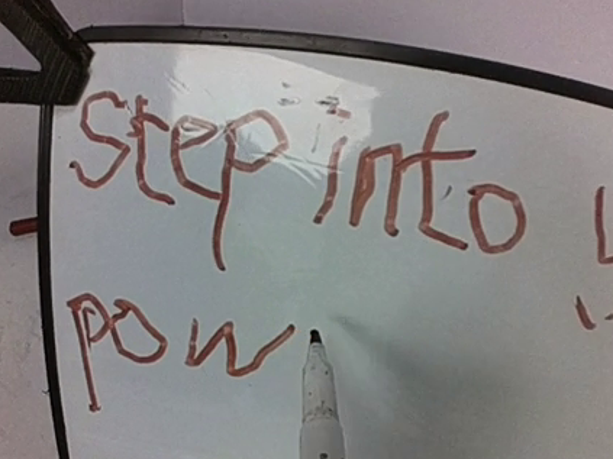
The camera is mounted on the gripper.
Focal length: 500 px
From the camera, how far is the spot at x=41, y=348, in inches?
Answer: around 11.3 in
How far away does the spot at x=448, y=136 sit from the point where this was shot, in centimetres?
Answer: around 13.8 cm
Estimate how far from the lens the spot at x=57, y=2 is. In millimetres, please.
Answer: around 586 mm
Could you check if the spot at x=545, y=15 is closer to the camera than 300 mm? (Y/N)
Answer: N
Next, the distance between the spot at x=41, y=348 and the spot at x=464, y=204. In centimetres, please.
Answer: around 27.8 cm
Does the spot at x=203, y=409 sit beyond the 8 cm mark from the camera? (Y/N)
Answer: Y
